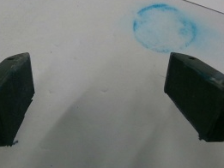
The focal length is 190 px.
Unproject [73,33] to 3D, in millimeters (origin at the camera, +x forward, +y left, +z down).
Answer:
(146, 31, -41)

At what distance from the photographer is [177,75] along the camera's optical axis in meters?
0.095

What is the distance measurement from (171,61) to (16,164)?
0.103m

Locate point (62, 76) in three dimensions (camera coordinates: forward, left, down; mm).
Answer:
(128, 35, -5)

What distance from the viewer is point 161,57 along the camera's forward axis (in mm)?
133

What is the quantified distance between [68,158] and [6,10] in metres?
0.146

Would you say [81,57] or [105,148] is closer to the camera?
[105,148]

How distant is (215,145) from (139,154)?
1.60 inches

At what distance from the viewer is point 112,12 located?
0.509 ft

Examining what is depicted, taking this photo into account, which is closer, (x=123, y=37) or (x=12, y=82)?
(x=12, y=82)

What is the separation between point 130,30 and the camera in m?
0.145

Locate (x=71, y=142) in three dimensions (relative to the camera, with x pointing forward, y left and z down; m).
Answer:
(0.108, 0.024, 0.034)

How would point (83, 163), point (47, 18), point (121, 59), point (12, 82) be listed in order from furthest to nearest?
point (47, 18) > point (121, 59) > point (83, 163) > point (12, 82)

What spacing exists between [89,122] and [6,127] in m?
0.051

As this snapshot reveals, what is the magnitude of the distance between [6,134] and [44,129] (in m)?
0.040

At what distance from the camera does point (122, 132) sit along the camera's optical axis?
0.110 metres

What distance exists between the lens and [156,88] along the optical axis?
0.123m

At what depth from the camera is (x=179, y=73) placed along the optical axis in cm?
9.4

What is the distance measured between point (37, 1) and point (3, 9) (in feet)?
0.109

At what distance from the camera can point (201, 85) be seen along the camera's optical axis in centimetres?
8.1

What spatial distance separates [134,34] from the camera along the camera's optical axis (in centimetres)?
14.4

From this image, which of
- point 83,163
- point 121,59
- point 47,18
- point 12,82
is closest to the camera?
point 12,82

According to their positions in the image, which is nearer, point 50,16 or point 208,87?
point 208,87
